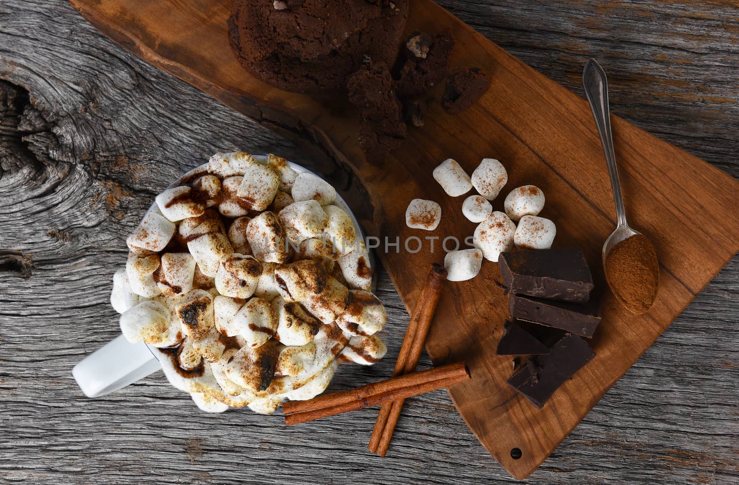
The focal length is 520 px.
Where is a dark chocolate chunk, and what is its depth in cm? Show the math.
Position in the image: (548, 274)
Endpoints: (499, 267), (592, 280)
Apparent size = sqrt((592 - 499)**2 + (280 - 267)**2) = 94 px
Physical size ~ 3.9 cm
Distance from the camera = focal length * physical size / apparent size = 520 * 3.9 / 94 = 21.6 cm
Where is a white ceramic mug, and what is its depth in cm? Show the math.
Position in the image: (138, 356)
Endpoints: (83, 390), (318, 175)
Apparent size = sqrt((318 - 83)**2 + (390 - 175)**2) = 319 px
Physical size ~ 12.9 cm
Distance from the camera = focal length * physical size / apparent size = 520 * 12.9 / 319 = 21.0 cm
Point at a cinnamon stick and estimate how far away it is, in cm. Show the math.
Position in the image: (412, 348)
Endpoints: (375, 452), (439, 264)
Apparent size = sqrt((439 - 375)**2 + (452 - 264)**2) = 199 px
Physical size ~ 9.1 cm
Distance from the camera = focal length * physical size / apparent size = 520 * 9.1 / 199 = 23.8 cm
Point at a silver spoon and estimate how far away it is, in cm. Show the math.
Position in the image: (603, 127)
Endpoints: (593, 59), (604, 266)
Apparent size = sqrt((604 - 593)**2 + (266 - 59)**2) = 207 px
Physical size ~ 9.2 cm
Distance from the camera = focal length * physical size / apparent size = 520 * 9.2 / 207 = 23.1 cm
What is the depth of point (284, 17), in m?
0.204
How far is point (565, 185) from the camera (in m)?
0.232
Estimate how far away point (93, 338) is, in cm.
27.3
